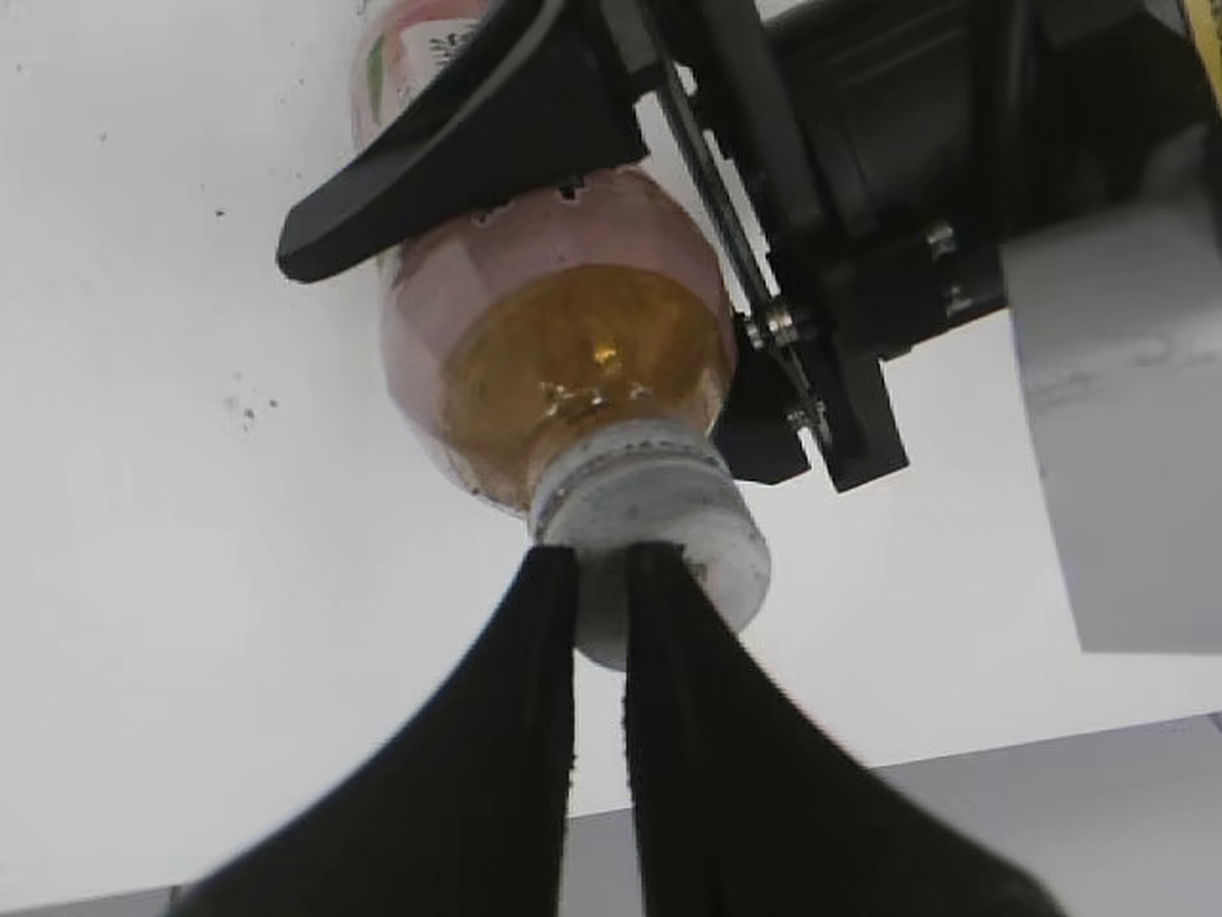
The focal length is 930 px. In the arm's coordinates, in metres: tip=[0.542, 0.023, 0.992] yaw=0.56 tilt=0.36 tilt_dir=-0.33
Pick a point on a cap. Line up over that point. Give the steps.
Cap: pixel (659, 537)
Spot straight below the gripper: (606, 620)
Offset right in the image ≈ 0.007 m
Offset up in the image ≈ 0.012 m
Image right, in the arm's axes = (cos(yaw), sin(yaw)) = (cos(0.56), sin(0.56)) = (0.847, 0.531)
Image up, in the arm's axes = (-sin(yaw), cos(yaw)) = (-0.531, 0.847)
Move = offset right × image right + offset up × image up = 0.007 × (0.847, 0.531) + 0.012 × (-0.531, 0.847) = (0.000, 0.014) m
New position = tip + move = (0.542, 0.023) + (0.000, 0.014) = (0.542, 0.037) m
Length of the move = √(0.000² + 0.014²) = 0.014 m
Lined up to begin with (within 0.02 m)? 0.014 < 0.02, so yes
